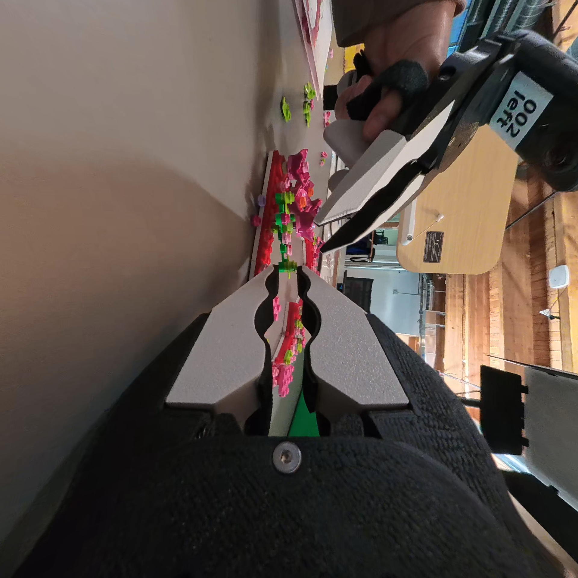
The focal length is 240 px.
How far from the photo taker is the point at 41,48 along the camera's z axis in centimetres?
5.2

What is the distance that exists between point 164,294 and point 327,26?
0.387 m

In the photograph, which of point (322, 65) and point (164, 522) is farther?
point (322, 65)

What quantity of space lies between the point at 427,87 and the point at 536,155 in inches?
3.91

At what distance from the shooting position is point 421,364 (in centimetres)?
7.5

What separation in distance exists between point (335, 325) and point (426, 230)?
56.3 centimetres

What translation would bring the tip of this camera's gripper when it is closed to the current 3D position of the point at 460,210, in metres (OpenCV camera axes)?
(0.383, -0.161, 0.387)

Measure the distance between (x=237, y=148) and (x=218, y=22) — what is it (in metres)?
0.049

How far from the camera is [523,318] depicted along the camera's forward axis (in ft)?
12.371

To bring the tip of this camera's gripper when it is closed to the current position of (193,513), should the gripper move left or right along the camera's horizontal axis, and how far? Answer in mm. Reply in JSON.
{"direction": "left", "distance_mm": 16}

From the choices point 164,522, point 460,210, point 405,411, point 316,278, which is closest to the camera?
point 164,522

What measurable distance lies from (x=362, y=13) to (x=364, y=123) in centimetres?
7.9

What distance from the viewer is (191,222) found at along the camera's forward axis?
102 mm

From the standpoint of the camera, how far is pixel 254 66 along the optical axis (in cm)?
14.3

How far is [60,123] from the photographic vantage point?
0.057 m

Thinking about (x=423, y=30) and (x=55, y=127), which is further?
(x=423, y=30)

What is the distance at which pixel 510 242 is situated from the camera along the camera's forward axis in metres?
4.052

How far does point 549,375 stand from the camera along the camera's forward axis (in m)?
0.454

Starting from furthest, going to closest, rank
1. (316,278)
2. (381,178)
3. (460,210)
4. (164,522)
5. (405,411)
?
1. (460,210)
2. (381,178)
3. (316,278)
4. (405,411)
5. (164,522)

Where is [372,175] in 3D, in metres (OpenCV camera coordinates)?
(0.048, -0.065, 0.139)

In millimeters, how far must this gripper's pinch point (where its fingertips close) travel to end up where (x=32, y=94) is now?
119

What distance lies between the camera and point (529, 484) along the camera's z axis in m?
0.430

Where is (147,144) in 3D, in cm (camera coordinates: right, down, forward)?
(-4.6, -4.7, 7.9)

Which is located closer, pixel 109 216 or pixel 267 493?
pixel 267 493

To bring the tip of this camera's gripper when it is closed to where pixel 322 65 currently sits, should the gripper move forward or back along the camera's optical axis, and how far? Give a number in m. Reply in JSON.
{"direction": "forward", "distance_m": 0.142}

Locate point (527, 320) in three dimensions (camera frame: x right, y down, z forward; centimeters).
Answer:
(369.0, 48.7, 375.5)

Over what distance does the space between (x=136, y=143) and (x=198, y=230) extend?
0.038 m
